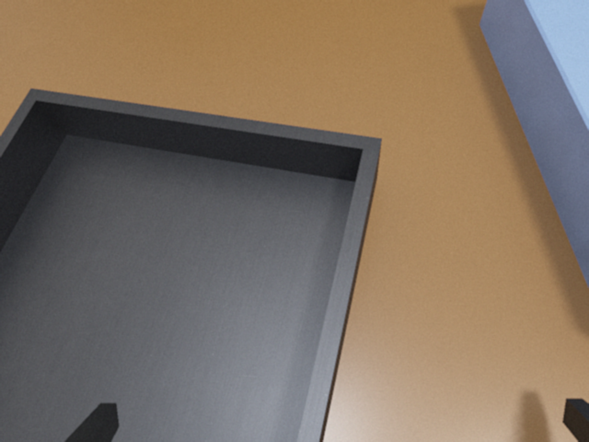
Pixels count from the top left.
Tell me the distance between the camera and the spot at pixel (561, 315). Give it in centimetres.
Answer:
I'd say 13.2 centimetres.
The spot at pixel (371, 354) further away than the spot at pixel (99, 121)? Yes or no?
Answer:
No
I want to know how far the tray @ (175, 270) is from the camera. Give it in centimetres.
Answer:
14.8 centimetres.
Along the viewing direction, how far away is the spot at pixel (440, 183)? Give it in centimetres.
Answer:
The spot at pixel (440, 183) sits about 15.6 centimetres away.
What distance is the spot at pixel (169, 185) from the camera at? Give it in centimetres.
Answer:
Roughly 16.3 centimetres from the viewpoint.
